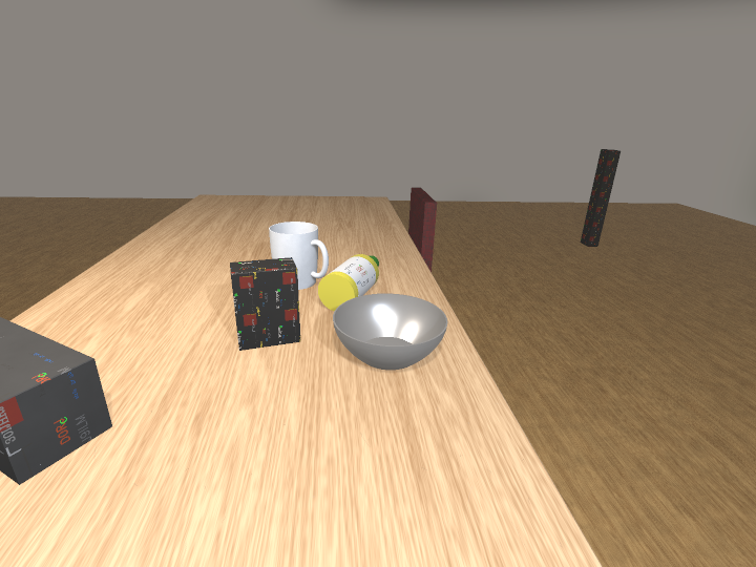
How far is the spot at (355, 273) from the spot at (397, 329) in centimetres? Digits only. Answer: 12.7
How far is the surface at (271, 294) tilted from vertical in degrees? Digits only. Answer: 0
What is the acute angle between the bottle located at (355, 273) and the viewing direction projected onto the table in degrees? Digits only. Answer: 20
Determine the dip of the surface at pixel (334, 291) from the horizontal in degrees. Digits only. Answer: 90
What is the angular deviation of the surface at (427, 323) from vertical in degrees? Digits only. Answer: 31
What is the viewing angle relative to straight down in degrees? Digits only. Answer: 67
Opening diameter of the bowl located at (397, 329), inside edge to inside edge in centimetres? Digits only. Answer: 14.6
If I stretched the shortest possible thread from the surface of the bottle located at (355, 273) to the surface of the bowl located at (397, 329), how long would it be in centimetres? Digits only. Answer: 4.9
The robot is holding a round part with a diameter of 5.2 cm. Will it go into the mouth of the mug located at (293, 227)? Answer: yes
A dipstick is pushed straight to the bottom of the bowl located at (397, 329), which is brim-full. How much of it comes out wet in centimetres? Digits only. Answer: 5.4
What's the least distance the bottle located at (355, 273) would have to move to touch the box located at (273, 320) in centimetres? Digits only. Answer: 7.1
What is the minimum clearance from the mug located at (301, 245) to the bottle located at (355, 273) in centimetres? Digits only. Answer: 1.8
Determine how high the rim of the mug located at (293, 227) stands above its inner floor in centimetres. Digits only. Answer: 10.0
